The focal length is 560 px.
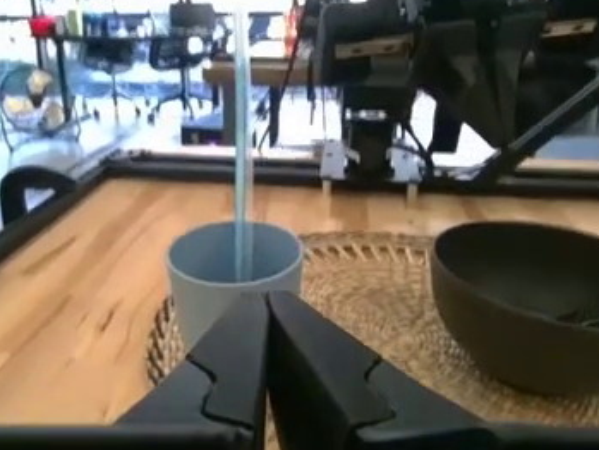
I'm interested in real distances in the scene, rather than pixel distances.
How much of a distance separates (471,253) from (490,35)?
15.5 cm

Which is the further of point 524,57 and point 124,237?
point 124,237

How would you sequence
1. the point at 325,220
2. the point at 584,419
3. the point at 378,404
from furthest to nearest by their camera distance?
1. the point at 325,220
2. the point at 584,419
3. the point at 378,404

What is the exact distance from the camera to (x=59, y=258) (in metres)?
0.53

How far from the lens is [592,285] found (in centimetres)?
41.9

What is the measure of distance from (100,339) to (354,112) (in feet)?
1.46

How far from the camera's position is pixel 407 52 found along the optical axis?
0.37 metres

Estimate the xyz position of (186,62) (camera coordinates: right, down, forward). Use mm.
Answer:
(-752, -1072, 3592)

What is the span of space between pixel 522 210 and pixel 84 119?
400.8cm

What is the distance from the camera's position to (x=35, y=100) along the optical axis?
158.02 inches

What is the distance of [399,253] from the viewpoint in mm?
568

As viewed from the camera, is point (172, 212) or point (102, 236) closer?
point (102, 236)

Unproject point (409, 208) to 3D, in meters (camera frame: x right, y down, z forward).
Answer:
(0.128, -0.020, 0.691)

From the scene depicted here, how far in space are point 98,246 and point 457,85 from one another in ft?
1.26

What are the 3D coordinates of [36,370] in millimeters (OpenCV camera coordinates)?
(-186, 103, 372)

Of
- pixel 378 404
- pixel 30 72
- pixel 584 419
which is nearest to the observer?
pixel 378 404

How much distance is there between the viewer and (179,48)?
140.69 inches

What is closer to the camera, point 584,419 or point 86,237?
point 584,419

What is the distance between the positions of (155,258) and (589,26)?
39.8 cm

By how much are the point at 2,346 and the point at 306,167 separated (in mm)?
490

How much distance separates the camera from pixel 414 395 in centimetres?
6.7

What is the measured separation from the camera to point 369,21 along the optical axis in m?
0.35

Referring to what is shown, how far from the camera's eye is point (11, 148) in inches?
152.67
